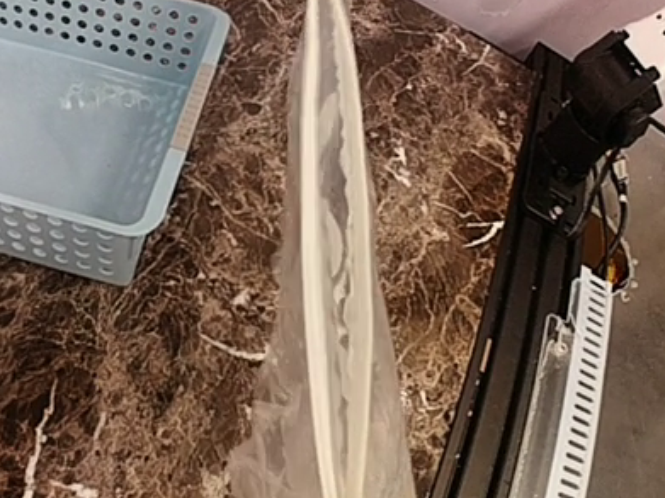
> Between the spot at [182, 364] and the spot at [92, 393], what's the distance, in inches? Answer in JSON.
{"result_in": 2.3}
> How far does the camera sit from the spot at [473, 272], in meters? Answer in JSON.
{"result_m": 0.463}
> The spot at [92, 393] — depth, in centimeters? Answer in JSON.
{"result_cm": 32.0}
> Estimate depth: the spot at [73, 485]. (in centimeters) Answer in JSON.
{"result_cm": 29.0}
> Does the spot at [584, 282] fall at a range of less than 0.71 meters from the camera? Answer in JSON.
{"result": true}
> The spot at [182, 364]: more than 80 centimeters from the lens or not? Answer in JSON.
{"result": false}
